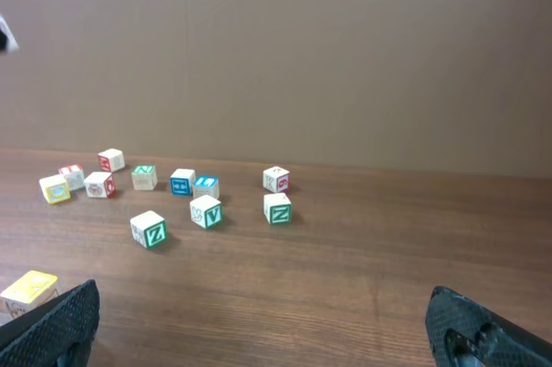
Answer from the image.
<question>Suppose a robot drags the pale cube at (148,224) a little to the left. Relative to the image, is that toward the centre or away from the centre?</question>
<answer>away from the centre</answer>
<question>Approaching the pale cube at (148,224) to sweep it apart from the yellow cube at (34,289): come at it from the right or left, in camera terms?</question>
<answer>left</answer>
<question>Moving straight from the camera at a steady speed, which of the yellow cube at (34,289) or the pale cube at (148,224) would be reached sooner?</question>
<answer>the yellow cube</answer>
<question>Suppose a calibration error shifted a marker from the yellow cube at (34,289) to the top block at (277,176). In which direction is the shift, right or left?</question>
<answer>right</answer>
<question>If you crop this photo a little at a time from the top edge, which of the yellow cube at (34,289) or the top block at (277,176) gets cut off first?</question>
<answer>the top block</answer>
